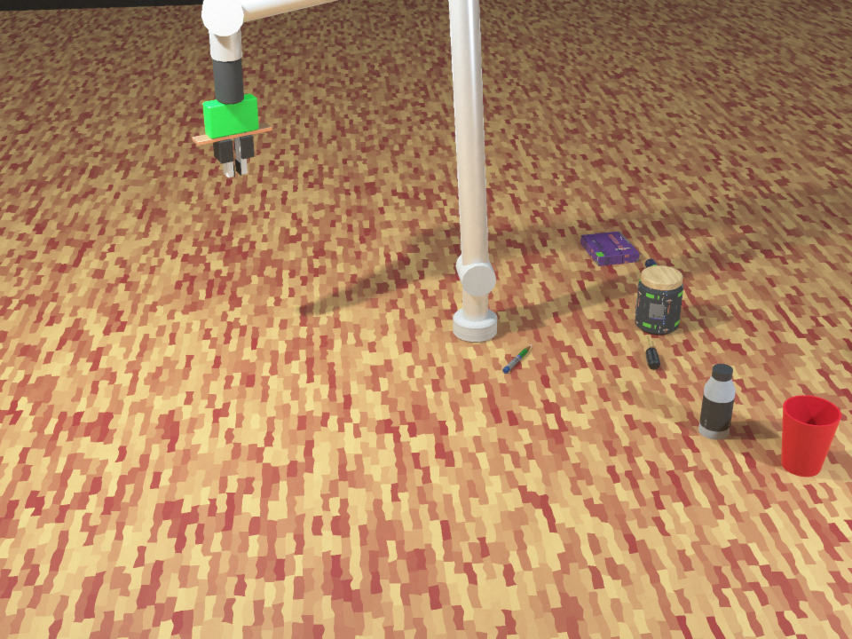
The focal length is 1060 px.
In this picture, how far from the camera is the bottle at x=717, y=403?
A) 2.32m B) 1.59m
B
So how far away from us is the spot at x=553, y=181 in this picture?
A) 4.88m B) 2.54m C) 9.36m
B
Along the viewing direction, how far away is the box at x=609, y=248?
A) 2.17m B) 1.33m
A
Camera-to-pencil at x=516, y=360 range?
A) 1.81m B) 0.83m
A
